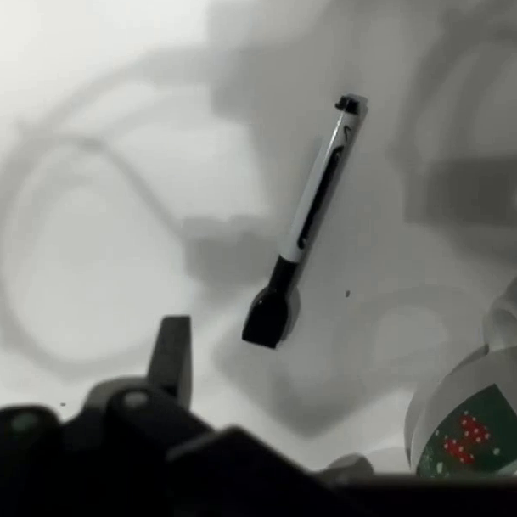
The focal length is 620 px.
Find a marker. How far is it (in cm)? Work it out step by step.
Position in the image: (266, 320)
Edge pixels: (259, 344), (350, 94)
Apparent span = √((350 − 259)² + (344 − 94)²) = 266 px
Actual span ≈ 12.1 cm
Depth = focal length × actual span / apparent span = 620 × 12.1 / 266 = 28.2 cm
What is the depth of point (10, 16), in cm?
25.4
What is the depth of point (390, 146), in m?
0.271
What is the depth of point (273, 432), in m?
0.333
